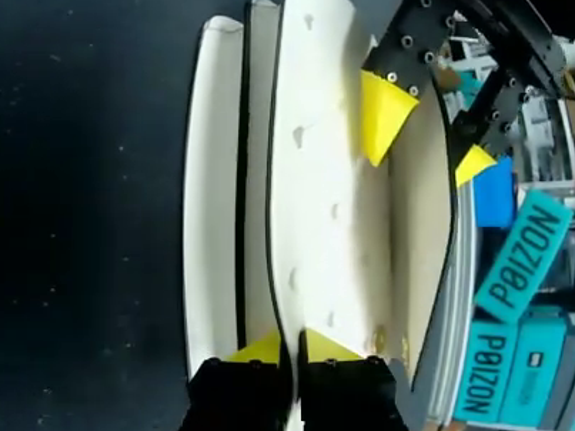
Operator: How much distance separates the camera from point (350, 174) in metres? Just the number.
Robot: 0.132
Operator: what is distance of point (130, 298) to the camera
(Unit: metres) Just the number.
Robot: 0.101
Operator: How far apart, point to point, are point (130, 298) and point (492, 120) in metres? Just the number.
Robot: 0.184
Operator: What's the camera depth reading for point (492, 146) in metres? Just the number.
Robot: 0.127
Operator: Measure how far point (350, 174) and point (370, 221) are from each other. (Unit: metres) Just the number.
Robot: 0.031
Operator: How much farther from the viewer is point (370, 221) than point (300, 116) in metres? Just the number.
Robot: 0.048
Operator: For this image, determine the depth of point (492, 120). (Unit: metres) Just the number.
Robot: 0.123
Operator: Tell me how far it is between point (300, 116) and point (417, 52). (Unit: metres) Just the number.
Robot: 0.060
